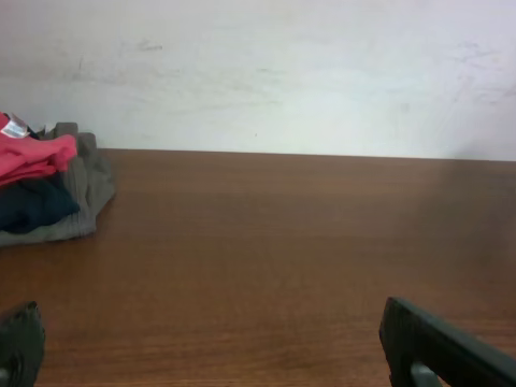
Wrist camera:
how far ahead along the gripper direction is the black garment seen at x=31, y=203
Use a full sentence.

In the gripper's forward direction, the gap from the tips to the black garment seen at x=31, y=203 measures 0.240 metres.

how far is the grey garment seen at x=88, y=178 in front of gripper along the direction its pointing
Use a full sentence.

Along where the gripper points, the separation between its tips and the grey garment seen at x=88, y=178 is 0.345 metres.

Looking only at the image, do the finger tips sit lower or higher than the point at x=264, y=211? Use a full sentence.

The finger tips are lower in the image.

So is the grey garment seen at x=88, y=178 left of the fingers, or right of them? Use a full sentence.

Aligning the TCP with the grey garment seen at x=88, y=178 requires a shift to the left.

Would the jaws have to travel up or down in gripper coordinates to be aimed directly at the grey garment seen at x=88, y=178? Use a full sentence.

In the gripper's own frame, the vertical direction toward the grey garment seen at x=88, y=178 is down.

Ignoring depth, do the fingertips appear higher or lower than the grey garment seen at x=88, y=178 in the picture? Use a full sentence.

The fingertips are lower in the picture.

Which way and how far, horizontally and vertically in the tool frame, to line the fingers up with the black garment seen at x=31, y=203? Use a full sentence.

The alignment correction needed for the black garment seen at x=31, y=203 in the gripper's own frame is 0.185 metres left and 0.091 metres down.

